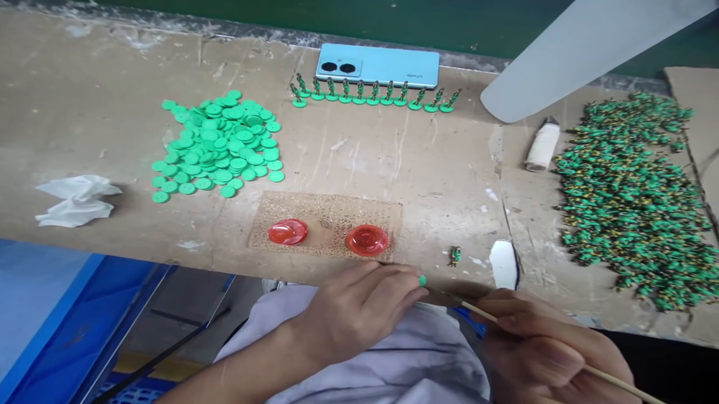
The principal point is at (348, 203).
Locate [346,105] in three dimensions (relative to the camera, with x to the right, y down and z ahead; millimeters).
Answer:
(-2, -171, 231)

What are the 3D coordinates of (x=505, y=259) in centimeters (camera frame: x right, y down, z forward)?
(17.6, 8.3, 19.7)

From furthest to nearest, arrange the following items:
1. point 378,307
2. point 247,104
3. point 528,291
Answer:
point 247,104
point 528,291
point 378,307

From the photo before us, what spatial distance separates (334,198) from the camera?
202 mm

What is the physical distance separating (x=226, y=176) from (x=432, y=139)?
0.850ft

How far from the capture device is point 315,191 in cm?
20.7

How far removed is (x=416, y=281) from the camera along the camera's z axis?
0.472ft

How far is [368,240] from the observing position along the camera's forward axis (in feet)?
0.630

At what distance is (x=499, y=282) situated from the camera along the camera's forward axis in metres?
0.191

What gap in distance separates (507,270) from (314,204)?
235 millimetres

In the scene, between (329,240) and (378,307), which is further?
(329,240)

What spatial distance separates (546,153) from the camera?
209 millimetres

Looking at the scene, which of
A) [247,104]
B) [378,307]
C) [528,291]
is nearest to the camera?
[378,307]

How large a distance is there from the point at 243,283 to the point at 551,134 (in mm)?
1081

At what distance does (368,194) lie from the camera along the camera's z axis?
0.207 meters

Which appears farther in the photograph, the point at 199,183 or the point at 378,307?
the point at 199,183

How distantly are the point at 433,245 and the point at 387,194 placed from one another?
93 mm

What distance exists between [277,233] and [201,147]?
0.544ft

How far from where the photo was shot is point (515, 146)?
0.223 meters

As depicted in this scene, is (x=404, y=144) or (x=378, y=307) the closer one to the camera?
(x=378, y=307)

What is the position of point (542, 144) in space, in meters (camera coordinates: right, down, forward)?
(0.235, -0.094, 0.212)

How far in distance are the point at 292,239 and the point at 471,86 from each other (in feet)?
1.139

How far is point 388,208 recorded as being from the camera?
0.199 metres
